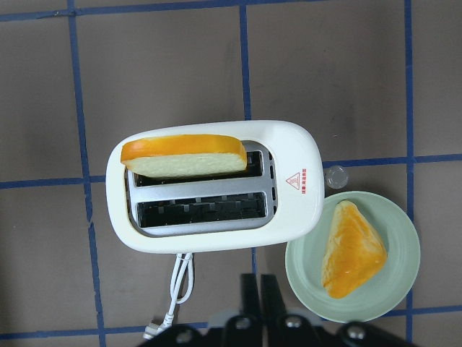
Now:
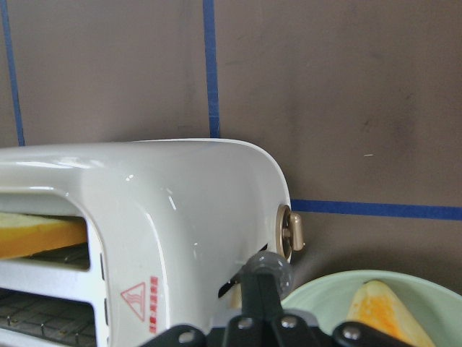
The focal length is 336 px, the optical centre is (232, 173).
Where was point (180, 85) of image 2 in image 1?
[225, 98]
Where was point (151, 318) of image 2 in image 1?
[303, 187]
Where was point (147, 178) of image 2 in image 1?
[296, 129]
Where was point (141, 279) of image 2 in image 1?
[297, 171]
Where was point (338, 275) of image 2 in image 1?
[327, 198]
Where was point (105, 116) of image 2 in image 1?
[166, 118]
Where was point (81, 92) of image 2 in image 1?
[146, 102]
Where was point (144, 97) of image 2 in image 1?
[198, 105]
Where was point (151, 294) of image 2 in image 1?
[302, 176]
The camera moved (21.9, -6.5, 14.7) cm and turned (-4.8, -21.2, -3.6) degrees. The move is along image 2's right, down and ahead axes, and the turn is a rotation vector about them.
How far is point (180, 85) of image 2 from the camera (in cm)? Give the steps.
Match in image 1: (225, 98)
Lens distortion: small
With the camera's turn undone = (225, 98) rotated by (4.8, 21.2, 3.6) degrees = (362, 65)
Disparity in x = 362 - 180 = 182 px
Pixels from centre = 362 - 232 = 130 px
Depth = (focal length * move right - pixels from centre * move ahead) / disparity = (336 * 21.9 - 130 * 14.7) / 182 = (7358.4 - 1911) / 182 = 5447.4 / 182 = 29.9 cm
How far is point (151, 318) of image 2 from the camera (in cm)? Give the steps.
Match in image 1: (303, 187)
Lens distortion: small
With the camera's turn undone = (303, 187) rotated by (4.8, 21.2, 3.6) degrees = (451, 168)
Disparity in x = 451 - 151 = 300 px
Pixels from centre = 451 - 232 = 219 px
Depth = (focal length * move right - pixels from centre * move ahead) / disparity = (336 * 21.9 - 219 * 14.7) / 300 = (7358.4 - 3219.3) / 300 = 4139.1 / 300 = 13.8 cm
